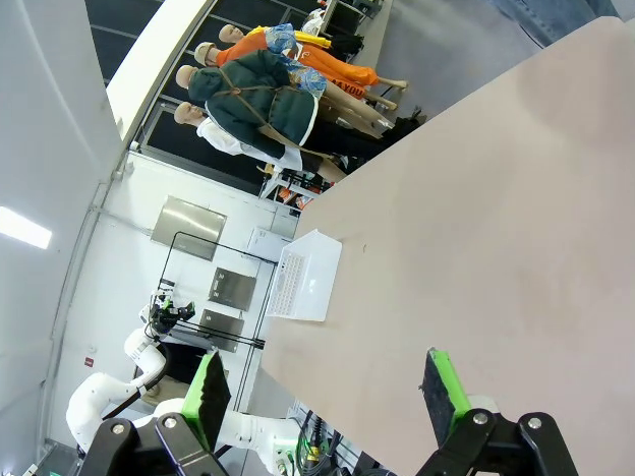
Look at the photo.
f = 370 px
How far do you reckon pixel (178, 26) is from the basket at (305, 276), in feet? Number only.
15.0
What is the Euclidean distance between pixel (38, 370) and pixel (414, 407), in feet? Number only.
13.7
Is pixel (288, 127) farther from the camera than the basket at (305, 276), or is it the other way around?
pixel (288, 127)
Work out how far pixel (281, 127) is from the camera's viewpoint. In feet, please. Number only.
6.9
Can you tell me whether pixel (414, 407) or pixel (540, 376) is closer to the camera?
pixel (540, 376)
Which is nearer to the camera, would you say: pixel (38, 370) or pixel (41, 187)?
pixel (41, 187)
